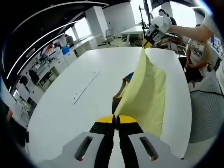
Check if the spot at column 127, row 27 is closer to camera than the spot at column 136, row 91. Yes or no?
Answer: no
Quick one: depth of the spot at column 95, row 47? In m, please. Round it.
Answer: 2.8m
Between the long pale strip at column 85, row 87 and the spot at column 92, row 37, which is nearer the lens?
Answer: the long pale strip at column 85, row 87
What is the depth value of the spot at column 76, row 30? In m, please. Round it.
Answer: 4.4m
